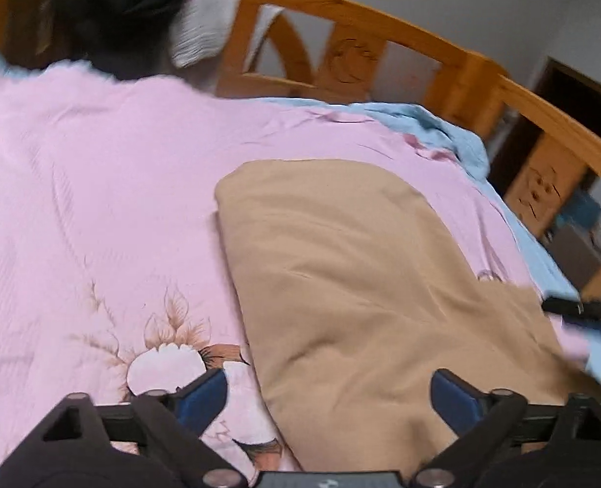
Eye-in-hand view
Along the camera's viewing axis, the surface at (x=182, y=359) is 22 cm out.
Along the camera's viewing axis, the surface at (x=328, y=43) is 65 cm out.
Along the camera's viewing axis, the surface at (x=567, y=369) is 26 cm out.
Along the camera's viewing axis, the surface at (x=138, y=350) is 22 cm out.
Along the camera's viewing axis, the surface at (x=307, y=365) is 21 cm out.
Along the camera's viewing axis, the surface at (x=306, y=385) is 20 cm out.
